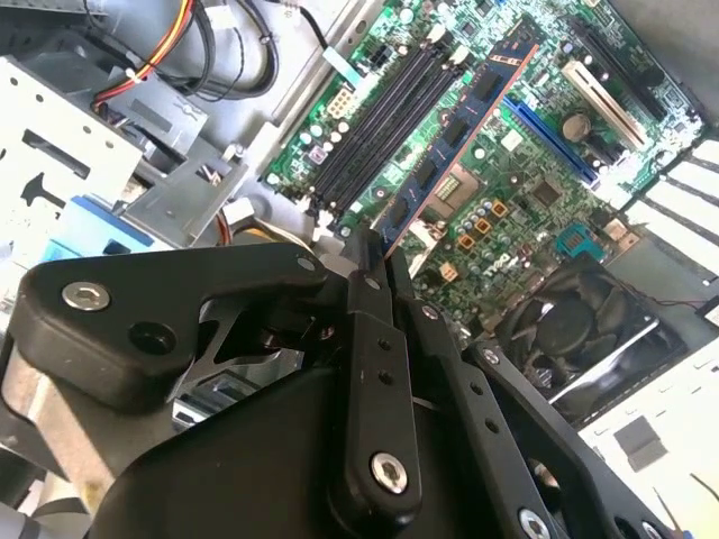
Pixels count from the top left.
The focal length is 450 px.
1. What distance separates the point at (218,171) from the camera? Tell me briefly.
Looks like 0.316 m.
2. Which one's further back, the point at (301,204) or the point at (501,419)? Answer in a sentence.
The point at (301,204) is the farther one.
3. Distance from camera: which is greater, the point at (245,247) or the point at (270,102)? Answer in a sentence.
It would be the point at (270,102).
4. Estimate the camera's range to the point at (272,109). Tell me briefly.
Roughly 0.338 m.
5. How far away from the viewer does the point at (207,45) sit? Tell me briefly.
Depth: 0.284 m.
